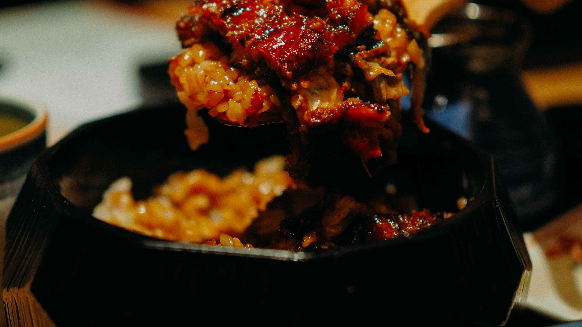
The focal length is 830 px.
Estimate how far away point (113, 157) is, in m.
0.344
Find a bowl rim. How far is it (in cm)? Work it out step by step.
Position in the image: (257, 251)
Edge pixels: (55, 204), (492, 200)
Apparent span = sqrt((492 - 55)**2 + (204 - 200)**2) = 437 px
Actual span ~ 13.5 cm
Depth = focal length * actual span / apparent span = 830 * 13.5 / 437 = 25.6 cm
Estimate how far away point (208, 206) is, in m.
0.361
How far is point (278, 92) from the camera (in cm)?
28.5
